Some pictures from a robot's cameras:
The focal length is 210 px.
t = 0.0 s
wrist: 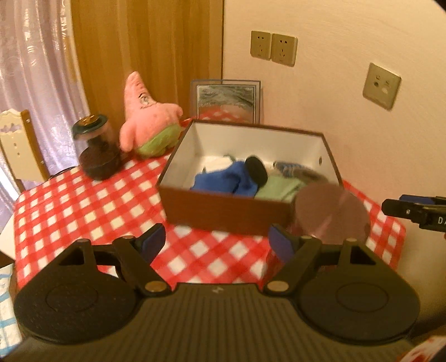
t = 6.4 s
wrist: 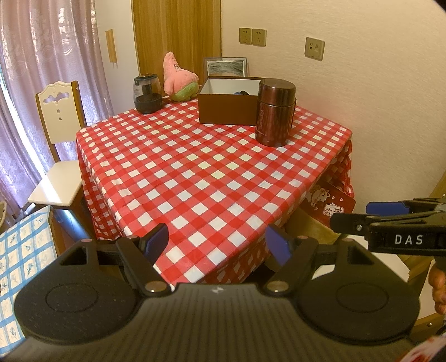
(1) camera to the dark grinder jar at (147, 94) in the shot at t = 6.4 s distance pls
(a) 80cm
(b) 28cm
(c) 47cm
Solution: (a)
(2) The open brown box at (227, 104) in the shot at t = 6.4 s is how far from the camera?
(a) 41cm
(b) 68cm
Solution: (b)
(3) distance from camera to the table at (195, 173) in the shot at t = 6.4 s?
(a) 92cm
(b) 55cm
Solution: (b)
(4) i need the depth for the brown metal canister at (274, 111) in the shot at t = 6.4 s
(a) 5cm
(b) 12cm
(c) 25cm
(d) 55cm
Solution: (d)
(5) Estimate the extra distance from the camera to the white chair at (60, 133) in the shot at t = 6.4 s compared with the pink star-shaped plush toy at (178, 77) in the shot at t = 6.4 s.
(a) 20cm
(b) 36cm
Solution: (a)
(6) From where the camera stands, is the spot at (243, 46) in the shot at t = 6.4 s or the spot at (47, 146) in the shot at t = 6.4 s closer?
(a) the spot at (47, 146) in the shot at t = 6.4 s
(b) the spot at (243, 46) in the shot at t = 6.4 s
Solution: (b)
